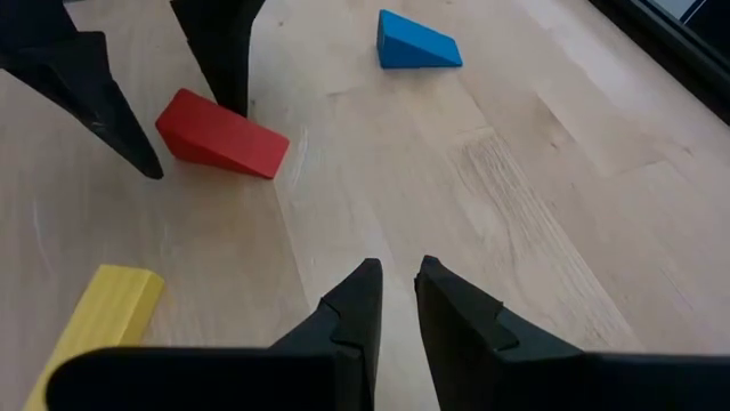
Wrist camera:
From this photo, how wide is the red block near (x=211, y=137)? 3.2 centimetres
Tell me the distance from the viewpoint to the yellow block near (x=115, y=307). 15.3 centimetres
So how far is the blue block near (x=414, y=47) from the yellow block near (x=115, y=307)? 22.3 centimetres
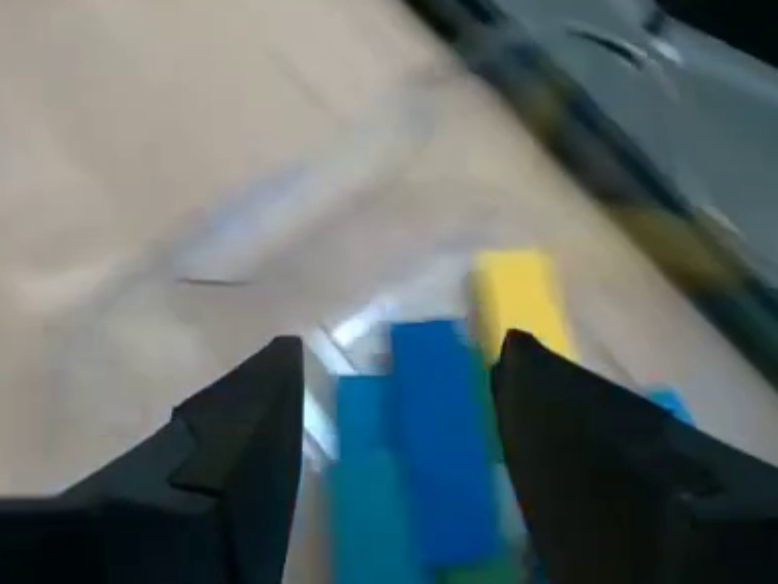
From this photo, how wide is the blue block near (x=440, y=438)? 2.5 centimetres
Tell me the distance from the viewpoint to the blue block near (x=440, y=438). 19.7 centimetres
So how far is the blue block near (x=440, y=438) from the yellow block near (x=515, y=280)? 6.2 centimetres
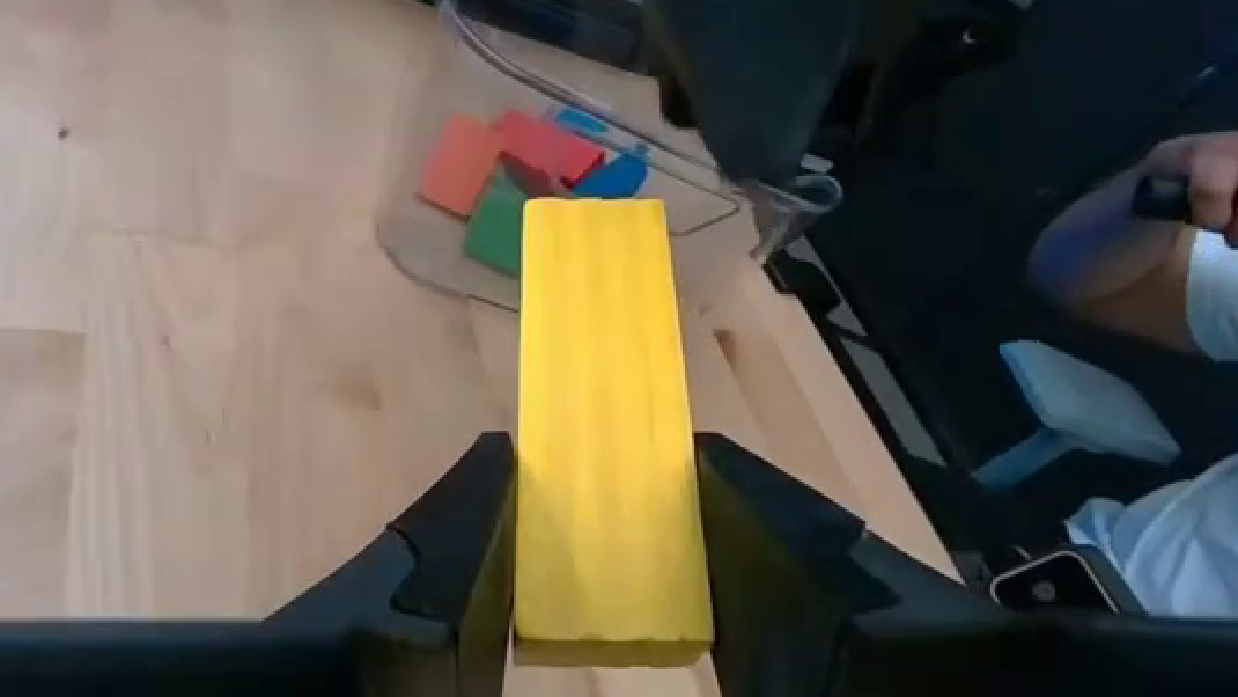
From this photo, how wide is the yellow block near (x=614, y=610)? 2.3 centimetres
Tell me the distance from the viewpoint to the yellow block near (x=614, y=610). 8.9 centimetres
